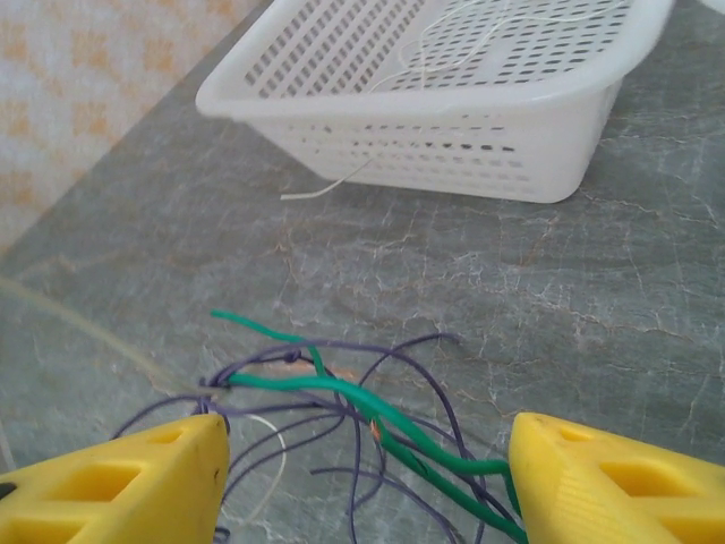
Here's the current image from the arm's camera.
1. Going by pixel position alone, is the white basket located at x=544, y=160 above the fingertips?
Yes.
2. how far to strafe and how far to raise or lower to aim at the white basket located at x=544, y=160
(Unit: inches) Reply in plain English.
The alignment correction needed for the white basket located at x=544, y=160 in the tool frame is 3.2 inches right and 1.1 inches up.
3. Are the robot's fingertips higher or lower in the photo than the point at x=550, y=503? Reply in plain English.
In the photo, the robot's fingertips appear higher than the point at x=550, y=503.
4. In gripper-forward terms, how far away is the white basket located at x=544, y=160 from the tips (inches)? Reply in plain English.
The fingertips would draw even with the white basket located at x=544, y=160 after a forward move of 5.4 inches.
